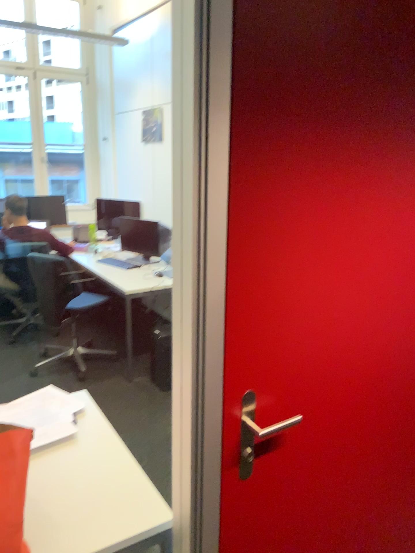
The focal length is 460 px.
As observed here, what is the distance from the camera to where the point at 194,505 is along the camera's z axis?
1.07m

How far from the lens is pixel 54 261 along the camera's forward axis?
3531mm

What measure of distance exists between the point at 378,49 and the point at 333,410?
0.92m

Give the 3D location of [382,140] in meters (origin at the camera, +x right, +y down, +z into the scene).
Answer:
(0.43, -0.32, 1.13)

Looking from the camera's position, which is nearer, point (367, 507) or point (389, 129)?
point (389, 129)

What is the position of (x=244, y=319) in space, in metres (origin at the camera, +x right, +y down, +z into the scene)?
(0.08, 0.11, 1.01)

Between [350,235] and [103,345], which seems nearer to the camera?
[350,235]

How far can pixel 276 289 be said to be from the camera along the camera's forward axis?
104 cm

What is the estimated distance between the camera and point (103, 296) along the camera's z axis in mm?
3574

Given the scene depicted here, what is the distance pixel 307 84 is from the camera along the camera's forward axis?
97 cm

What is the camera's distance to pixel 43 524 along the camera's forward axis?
1196mm

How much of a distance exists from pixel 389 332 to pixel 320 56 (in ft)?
2.59

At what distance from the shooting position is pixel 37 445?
1.51 m

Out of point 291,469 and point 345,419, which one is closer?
point 291,469

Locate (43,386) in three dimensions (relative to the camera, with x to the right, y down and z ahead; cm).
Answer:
(-121, 86, 340)

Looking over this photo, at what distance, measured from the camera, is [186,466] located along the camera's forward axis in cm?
103

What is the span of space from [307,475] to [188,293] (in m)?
0.69

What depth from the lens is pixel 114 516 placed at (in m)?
1.23

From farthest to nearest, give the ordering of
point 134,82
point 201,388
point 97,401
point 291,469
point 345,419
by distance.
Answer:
point 134,82 > point 97,401 > point 345,419 > point 291,469 > point 201,388

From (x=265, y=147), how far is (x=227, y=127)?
102mm

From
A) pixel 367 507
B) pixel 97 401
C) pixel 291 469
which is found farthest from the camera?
pixel 97 401

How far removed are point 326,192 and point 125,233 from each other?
3.47 meters

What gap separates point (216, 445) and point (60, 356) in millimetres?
3132
